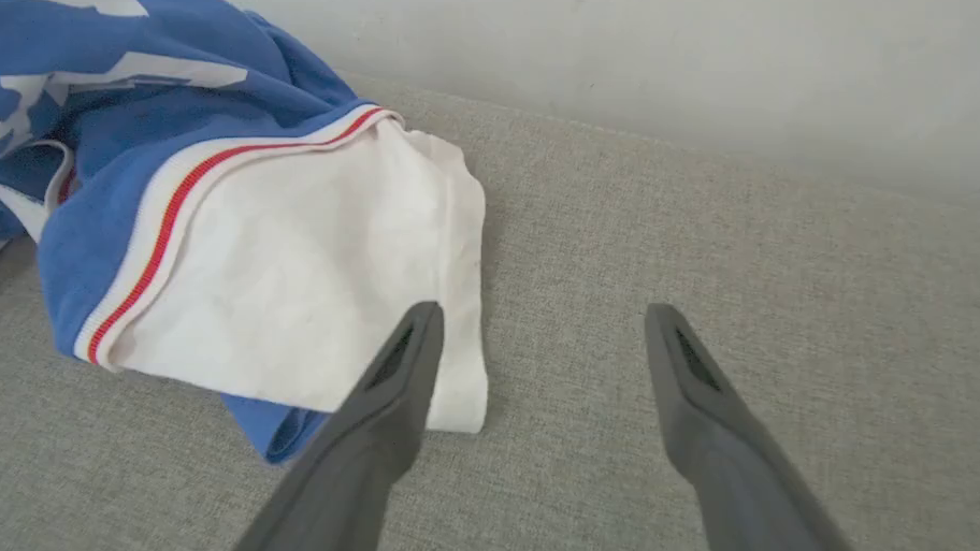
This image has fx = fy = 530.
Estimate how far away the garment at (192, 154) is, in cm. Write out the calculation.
Real size ≈ 14.2 cm
Edges: (127, 367), (238, 10)
Apparent size = √((238 - 127)² + (367 - 10)²) = 374 px
Distance from the camera = focal length · real size / apparent size = 530 · 14.2 / 374 = 20.1 cm
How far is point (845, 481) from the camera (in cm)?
17.6
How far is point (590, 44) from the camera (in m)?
0.33
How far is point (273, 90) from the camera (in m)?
0.21
